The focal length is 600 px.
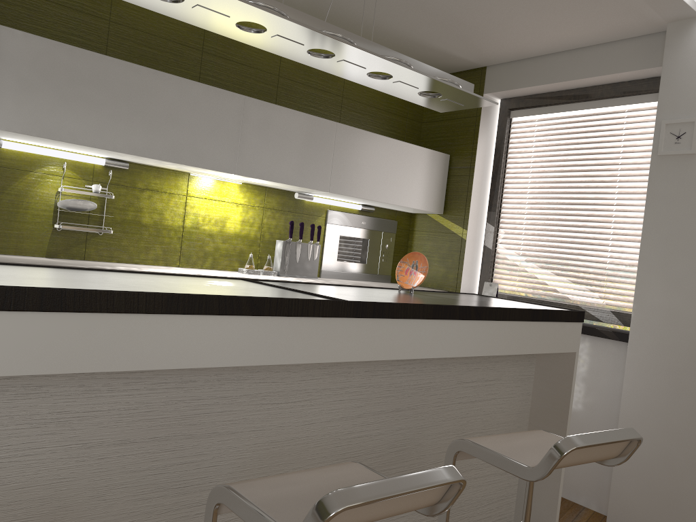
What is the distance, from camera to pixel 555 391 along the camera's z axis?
9.52 ft

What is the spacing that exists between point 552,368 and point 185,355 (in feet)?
6.50

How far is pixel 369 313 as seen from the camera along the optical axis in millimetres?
1964

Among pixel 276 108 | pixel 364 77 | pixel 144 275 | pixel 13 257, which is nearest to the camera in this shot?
pixel 144 275

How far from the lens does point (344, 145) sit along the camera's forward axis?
3733mm

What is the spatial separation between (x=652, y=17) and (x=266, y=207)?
7.81 feet

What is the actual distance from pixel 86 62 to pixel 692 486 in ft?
11.4

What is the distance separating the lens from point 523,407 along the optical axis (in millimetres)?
2962

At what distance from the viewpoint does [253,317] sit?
5.54 ft

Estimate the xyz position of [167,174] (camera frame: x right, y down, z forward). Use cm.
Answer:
(-101, -48, 337)

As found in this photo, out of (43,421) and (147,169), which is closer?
(43,421)

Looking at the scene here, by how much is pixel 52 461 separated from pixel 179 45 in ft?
8.13

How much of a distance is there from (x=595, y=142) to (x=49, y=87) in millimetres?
3046

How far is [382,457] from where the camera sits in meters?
2.36

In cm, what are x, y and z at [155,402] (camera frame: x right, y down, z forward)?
(-56, 41, 174)

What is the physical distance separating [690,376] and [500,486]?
1077 millimetres

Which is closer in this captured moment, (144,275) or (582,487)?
(144,275)

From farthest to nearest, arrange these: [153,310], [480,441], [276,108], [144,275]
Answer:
[276,108] → [144,275] → [480,441] → [153,310]

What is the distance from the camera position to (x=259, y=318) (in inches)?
67.1

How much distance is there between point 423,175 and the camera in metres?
4.20

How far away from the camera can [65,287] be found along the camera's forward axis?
55.9 inches

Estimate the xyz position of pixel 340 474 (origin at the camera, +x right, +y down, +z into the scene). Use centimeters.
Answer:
(-2, 53, 149)

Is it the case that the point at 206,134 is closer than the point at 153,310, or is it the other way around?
the point at 153,310
